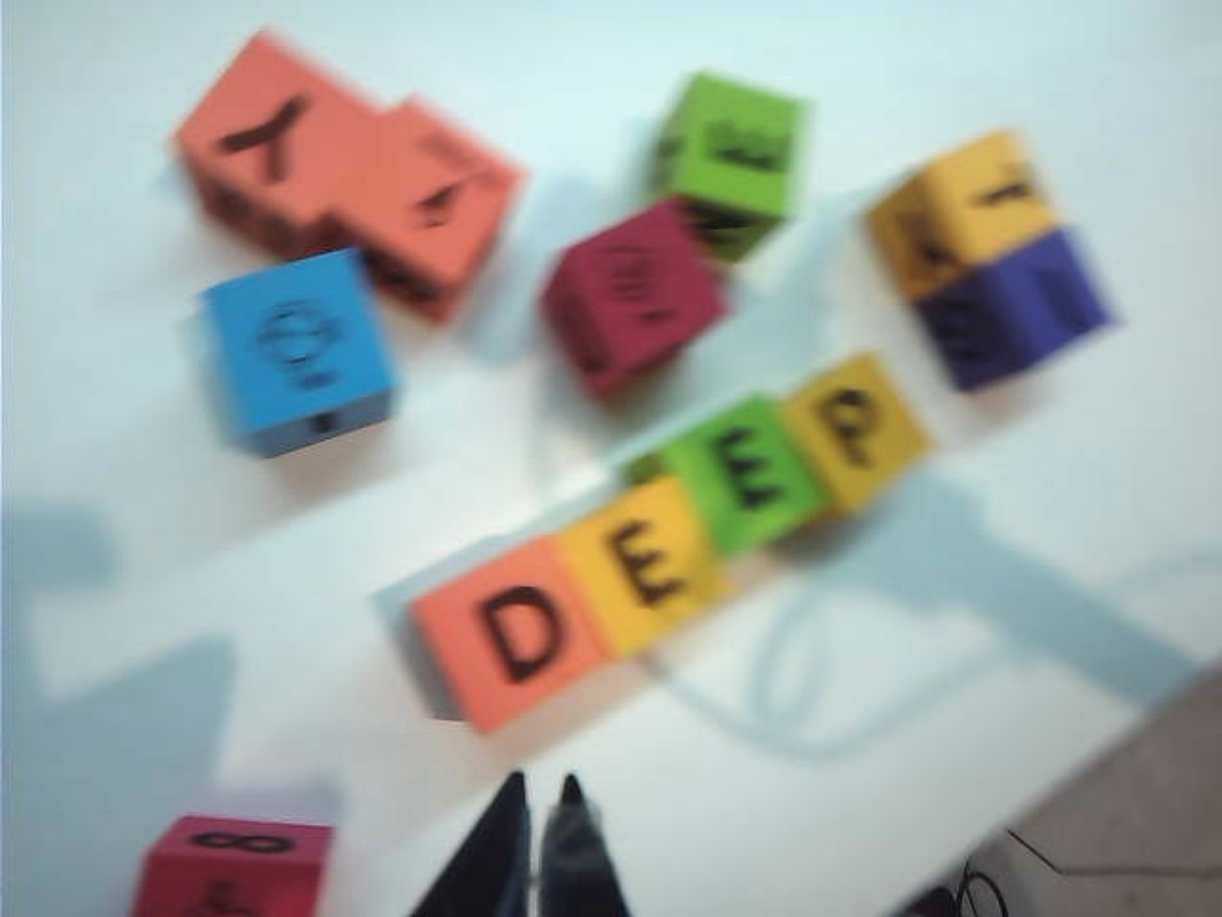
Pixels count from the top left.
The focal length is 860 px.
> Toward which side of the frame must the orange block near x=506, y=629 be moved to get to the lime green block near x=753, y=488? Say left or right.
right
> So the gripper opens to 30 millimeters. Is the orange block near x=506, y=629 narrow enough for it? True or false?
false
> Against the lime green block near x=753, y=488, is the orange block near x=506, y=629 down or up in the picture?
down
